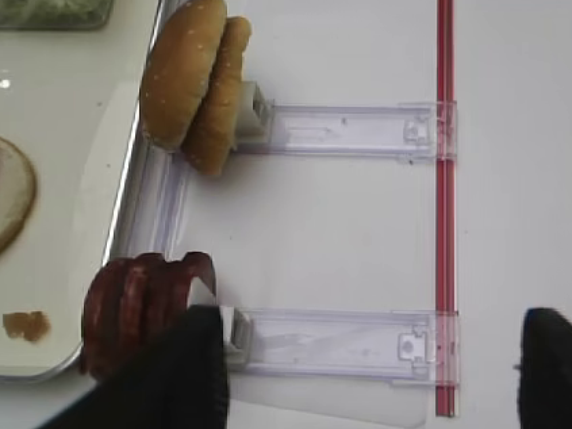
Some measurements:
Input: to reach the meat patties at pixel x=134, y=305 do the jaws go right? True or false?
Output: false
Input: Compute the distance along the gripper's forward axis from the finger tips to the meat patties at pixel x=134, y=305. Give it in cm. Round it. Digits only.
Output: 17
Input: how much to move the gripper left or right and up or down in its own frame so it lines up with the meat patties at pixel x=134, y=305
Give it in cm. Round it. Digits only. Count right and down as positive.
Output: (-11, 9)
